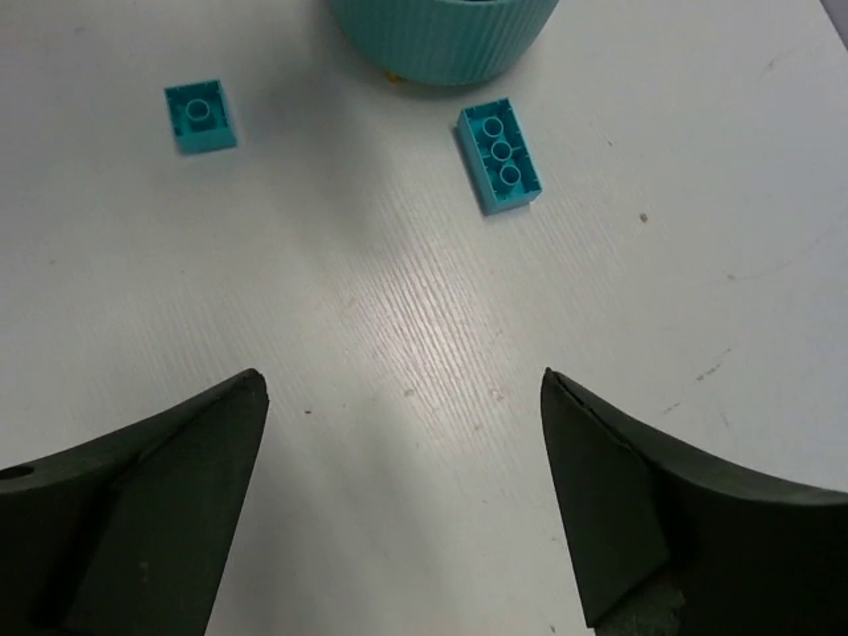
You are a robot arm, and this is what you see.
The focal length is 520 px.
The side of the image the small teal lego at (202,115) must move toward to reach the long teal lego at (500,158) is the right.
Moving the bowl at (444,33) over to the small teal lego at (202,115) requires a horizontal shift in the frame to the left.
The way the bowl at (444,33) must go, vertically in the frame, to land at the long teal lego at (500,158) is down.
